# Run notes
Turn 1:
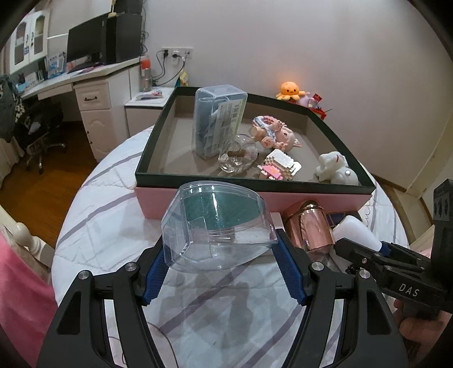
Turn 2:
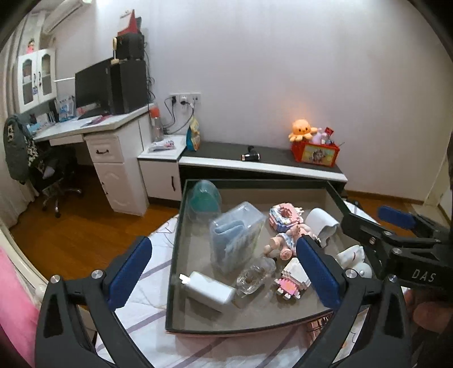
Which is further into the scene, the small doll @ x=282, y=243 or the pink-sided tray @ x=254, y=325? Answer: The small doll.
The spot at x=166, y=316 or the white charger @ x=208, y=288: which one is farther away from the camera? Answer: The white charger @ x=208, y=288.
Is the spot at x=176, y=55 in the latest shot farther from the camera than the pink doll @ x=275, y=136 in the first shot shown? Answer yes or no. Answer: Yes.
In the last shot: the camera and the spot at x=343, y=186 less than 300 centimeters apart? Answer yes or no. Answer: Yes.
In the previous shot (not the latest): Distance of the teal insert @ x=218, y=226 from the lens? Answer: 6.9 centimeters.
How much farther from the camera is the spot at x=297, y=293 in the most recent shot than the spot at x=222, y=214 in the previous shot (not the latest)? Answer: 10.2 centimeters.
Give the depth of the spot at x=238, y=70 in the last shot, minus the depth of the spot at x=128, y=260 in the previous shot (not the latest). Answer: 89.9 centimeters.
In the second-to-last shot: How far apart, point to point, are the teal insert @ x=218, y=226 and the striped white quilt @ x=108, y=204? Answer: 14.9 centimeters.
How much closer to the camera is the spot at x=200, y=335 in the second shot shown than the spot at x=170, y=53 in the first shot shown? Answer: 86.8 centimeters.
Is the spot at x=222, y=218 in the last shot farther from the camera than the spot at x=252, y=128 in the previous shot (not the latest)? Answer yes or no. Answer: No.
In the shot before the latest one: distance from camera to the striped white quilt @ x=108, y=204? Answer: 15.7 centimeters.
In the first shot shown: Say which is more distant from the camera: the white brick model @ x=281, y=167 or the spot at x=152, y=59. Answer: The spot at x=152, y=59.
